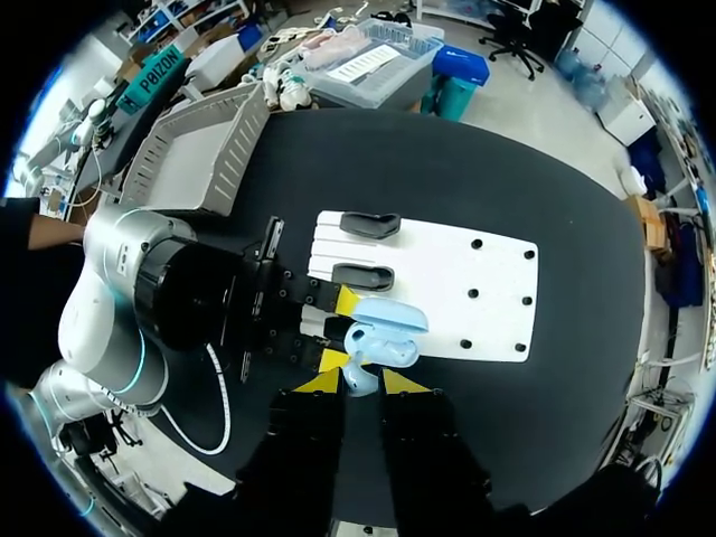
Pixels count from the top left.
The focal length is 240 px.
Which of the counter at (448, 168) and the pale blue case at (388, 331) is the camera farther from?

The farther one is the counter.

